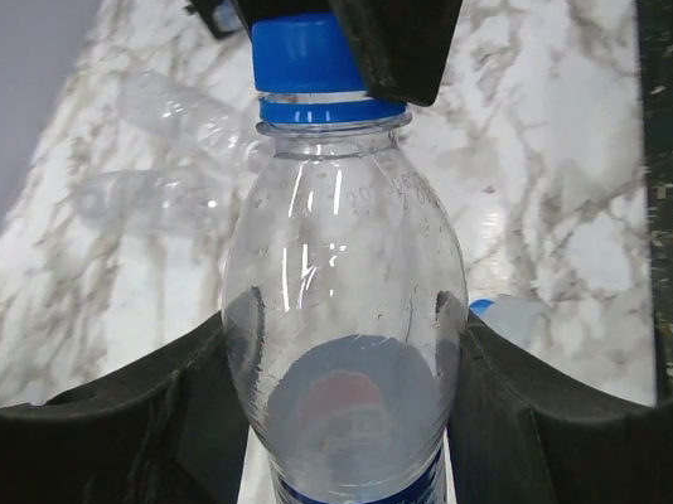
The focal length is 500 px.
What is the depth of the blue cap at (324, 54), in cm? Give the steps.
Actual size ≈ 1.8 cm
Edges: (320, 13), (332, 121)
Size in pixels = √((332 − 320)² + (121 − 13)²) = 109 px
Distance = focal length × actual size ÷ size in pixels = 500 × 1.8 ÷ 109 = 8.3 cm
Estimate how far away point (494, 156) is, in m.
0.395
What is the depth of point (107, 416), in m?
0.061
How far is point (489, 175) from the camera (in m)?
0.390
